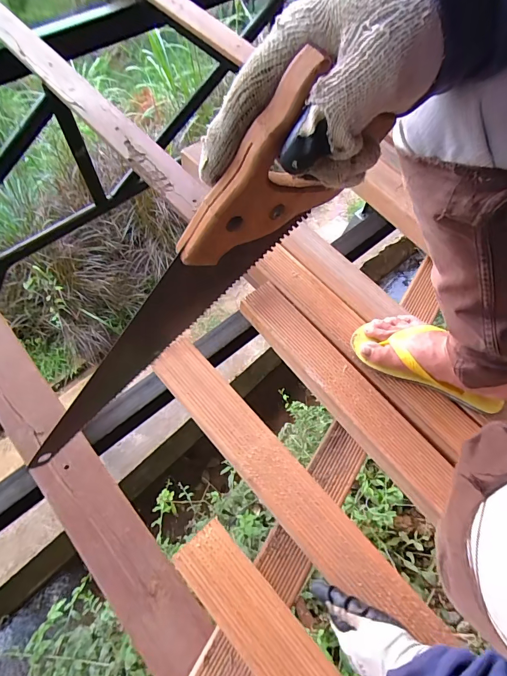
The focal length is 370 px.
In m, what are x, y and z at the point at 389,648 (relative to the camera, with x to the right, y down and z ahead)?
(0.140, 0.319, 0.379)

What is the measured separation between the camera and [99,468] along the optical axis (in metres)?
0.602

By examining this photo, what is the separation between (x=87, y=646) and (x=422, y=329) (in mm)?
2096

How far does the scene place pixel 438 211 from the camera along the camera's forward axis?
12.73 inches

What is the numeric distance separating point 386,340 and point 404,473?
194 mm

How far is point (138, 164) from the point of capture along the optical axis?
0.927 metres

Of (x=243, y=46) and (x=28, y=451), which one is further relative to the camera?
(x=243, y=46)

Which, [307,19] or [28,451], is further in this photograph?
[28,451]

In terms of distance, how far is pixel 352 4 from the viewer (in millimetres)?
179

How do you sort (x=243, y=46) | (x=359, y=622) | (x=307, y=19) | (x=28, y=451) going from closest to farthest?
(x=307, y=19), (x=359, y=622), (x=28, y=451), (x=243, y=46)

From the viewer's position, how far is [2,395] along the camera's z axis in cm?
64.9

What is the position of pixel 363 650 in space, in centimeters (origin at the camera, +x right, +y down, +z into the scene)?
(11.5, 32.8, 38.7)

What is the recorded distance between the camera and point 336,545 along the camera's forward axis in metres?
0.465

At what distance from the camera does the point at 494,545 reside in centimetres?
20.5

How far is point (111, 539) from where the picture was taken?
21.53 inches

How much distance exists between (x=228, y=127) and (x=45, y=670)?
227.4 cm

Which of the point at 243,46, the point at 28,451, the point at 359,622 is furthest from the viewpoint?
the point at 243,46

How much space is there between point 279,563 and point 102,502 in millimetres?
282

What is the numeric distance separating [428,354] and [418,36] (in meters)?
0.423

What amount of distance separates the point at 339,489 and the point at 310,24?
538mm

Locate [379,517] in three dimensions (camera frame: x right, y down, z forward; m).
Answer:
(0.478, 0.679, 1.395)

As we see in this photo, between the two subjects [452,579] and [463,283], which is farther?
[463,283]

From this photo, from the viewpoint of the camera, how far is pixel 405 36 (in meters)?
0.177
